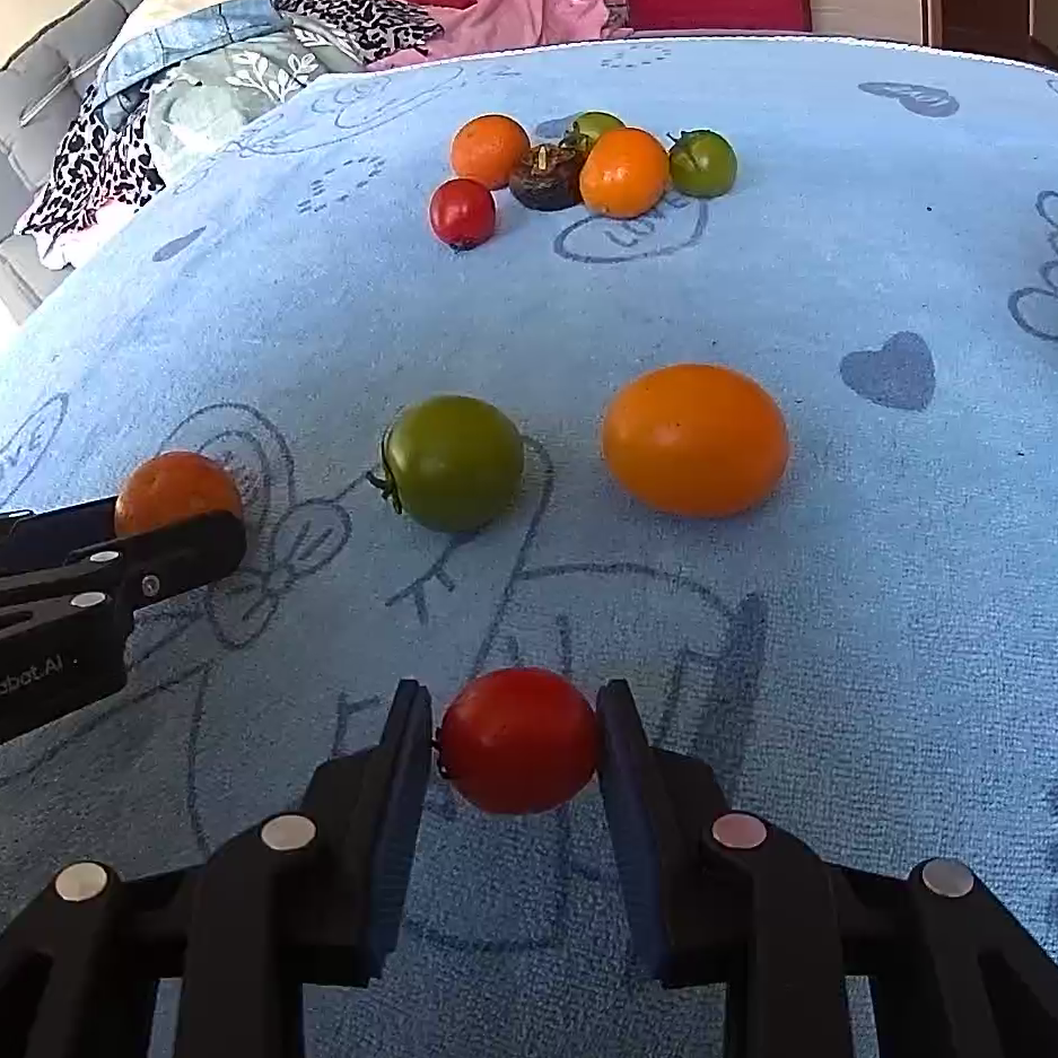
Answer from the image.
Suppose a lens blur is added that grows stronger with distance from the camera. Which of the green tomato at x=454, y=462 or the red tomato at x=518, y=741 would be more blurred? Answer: the green tomato
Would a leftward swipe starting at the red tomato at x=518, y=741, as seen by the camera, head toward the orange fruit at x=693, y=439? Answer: no
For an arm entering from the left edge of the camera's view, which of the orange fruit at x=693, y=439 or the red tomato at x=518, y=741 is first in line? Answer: the red tomato
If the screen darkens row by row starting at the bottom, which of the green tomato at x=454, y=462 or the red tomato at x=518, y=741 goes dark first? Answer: the red tomato
